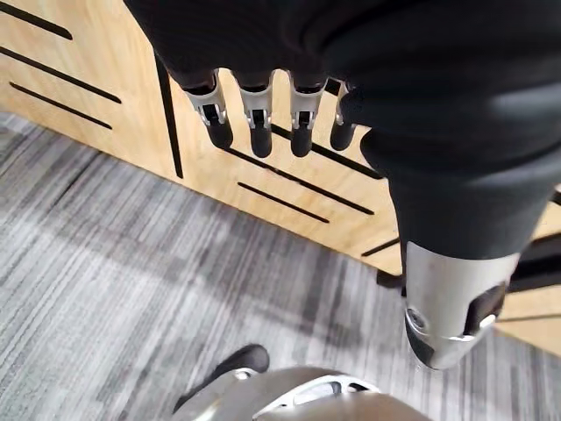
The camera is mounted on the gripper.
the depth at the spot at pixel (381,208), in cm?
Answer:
It's 46.9 centimeters away.
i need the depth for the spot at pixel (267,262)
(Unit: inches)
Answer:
Looks like 26.2 inches.
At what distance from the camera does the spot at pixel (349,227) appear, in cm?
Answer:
Somewhere near 55.3 centimeters.
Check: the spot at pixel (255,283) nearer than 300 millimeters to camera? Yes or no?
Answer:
No
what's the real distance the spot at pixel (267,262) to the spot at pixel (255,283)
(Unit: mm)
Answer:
Straight line: 60 millimeters.
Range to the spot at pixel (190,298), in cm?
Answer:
58.3 centimeters or so.
